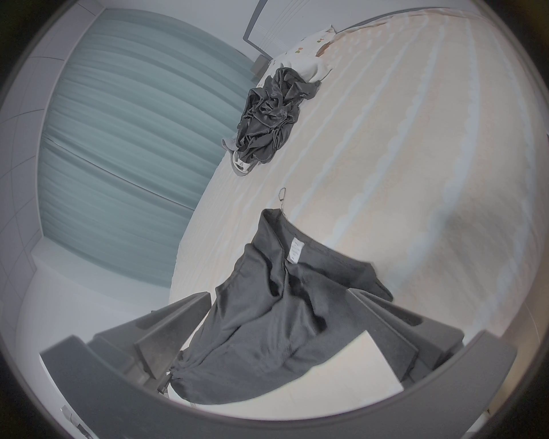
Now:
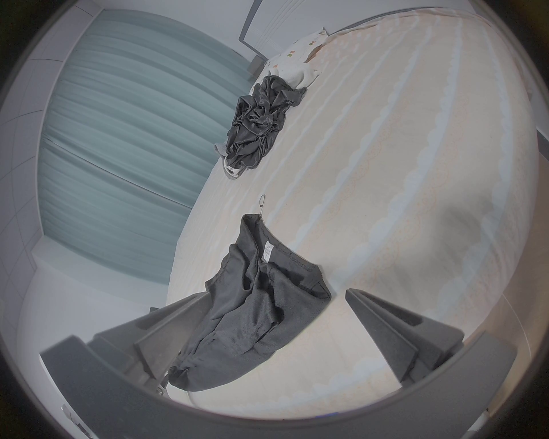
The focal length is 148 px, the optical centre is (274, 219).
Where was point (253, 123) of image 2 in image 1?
[266, 115]
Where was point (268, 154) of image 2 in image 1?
[283, 147]
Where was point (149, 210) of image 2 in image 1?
[150, 211]
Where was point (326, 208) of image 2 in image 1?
[370, 197]
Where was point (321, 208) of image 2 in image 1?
[363, 198]
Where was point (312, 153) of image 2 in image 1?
[340, 141]
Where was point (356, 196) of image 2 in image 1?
[405, 183]
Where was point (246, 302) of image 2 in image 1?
[274, 310]
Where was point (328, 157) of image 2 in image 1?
[362, 144]
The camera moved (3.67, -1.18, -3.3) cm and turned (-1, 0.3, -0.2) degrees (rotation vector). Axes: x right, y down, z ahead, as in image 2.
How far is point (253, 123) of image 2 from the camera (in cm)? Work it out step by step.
Same point in image 1: (266, 115)
Lens distortion: too large to triangulate
Depth by eye: about 38.1 cm
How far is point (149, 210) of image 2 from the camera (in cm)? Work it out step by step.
Same point in image 1: (150, 211)
Lens distortion: too large to triangulate
Depth by eye: about 144.5 cm
